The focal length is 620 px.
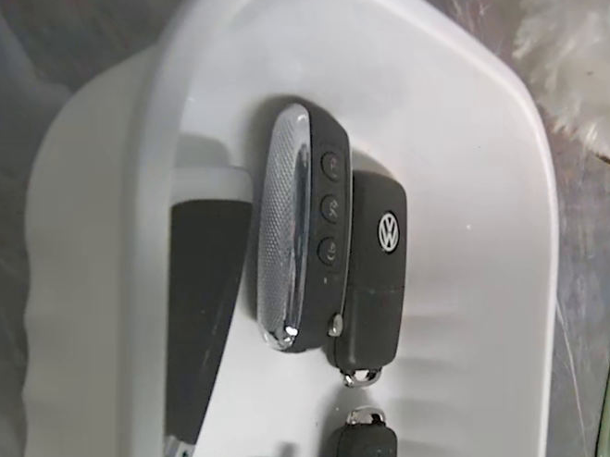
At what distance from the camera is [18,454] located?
5.55 inches

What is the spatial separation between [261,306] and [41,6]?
8.6 centimetres

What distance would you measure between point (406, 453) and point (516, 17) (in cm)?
14.9

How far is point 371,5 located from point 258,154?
0.063 meters

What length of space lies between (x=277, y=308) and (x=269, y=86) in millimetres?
57

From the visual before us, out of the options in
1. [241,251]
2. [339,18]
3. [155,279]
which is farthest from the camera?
[241,251]

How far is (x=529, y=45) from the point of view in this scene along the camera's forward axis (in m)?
0.179

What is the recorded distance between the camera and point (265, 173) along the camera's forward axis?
0.616ft

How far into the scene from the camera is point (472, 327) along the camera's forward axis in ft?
0.725

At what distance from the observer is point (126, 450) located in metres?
0.088

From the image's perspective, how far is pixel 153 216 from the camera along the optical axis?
93 millimetres

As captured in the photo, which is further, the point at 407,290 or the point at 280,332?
the point at 407,290

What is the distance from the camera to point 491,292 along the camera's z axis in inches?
8.54

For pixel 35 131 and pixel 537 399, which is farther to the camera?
pixel 537 399

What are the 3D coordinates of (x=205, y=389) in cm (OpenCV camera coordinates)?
(-2.5, 4.0, 15.9)

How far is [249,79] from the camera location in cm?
16.8

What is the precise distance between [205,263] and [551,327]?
0.120 metres

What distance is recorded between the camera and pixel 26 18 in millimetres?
150

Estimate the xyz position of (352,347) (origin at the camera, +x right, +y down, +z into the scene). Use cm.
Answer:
(1.6, 3.8, 20.5)

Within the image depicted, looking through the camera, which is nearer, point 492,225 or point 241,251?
point 241,251

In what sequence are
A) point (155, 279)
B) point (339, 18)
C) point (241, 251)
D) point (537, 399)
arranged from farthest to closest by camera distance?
point (537, 399) → point (241, 251) → point (339, 18) → point (155, 279)

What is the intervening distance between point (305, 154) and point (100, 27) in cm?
5.8

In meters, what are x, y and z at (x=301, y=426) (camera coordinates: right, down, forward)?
(-0.001, 0.065, 0.207)
